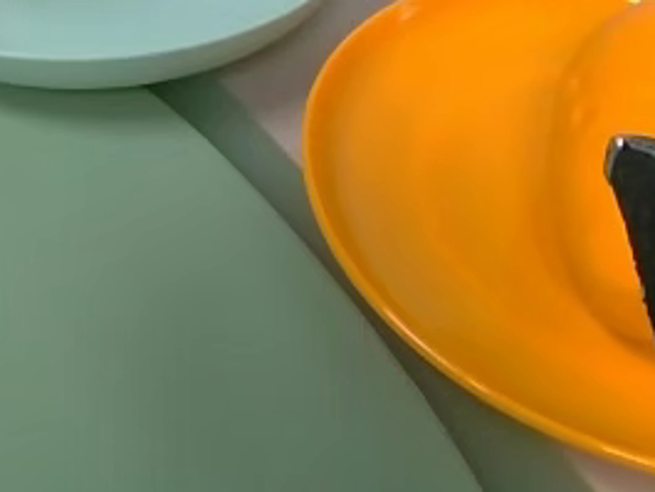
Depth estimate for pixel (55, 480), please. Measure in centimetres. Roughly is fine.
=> 22
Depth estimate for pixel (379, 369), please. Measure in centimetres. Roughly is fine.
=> 24
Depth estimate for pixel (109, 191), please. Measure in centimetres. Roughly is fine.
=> 27
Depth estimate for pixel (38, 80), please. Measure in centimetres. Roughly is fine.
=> 29
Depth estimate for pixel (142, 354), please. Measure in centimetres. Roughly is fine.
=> 24
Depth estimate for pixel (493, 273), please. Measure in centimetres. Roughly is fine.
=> 26
